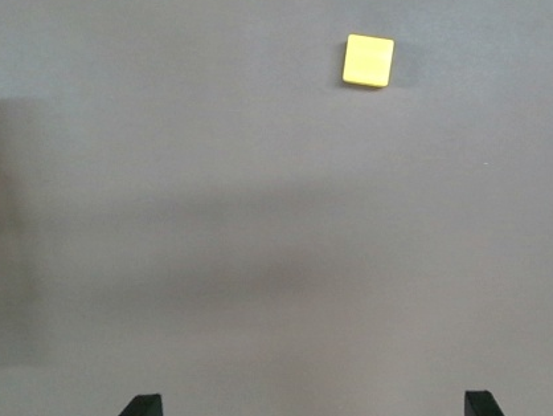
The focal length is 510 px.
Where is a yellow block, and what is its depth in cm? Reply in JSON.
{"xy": [367, 53], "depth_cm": 55.6}
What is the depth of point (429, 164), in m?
0.622
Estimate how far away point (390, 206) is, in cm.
63.3
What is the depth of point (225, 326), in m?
0.669
